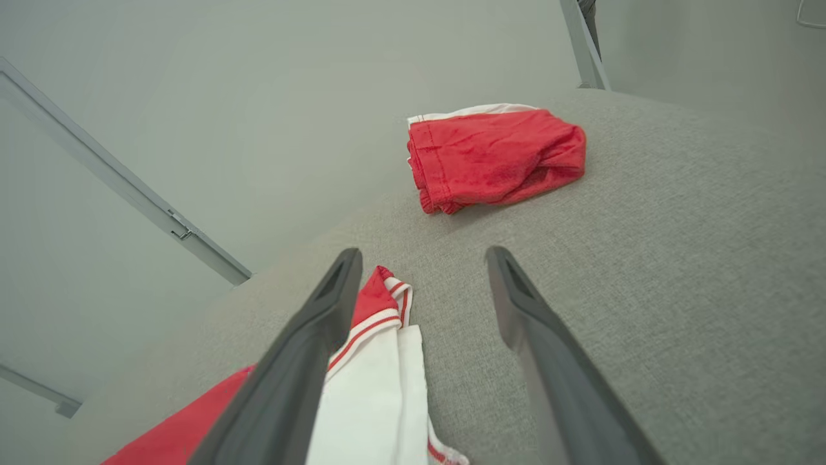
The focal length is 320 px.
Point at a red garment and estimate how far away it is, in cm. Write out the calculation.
Position in the image: (488, 159)
Edge pixels: (412, 170), (584, 148)
Apparent size = √((584 − 412)² + (170 − 148)²) = 173 px
Physical size ≈ 14.2 cm
Depth = focal length × physical size / apparent size = 320 × 14.2 / 173 = 26.3 cm
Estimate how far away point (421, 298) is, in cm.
24.9
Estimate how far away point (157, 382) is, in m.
0.393
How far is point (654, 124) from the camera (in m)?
0.273
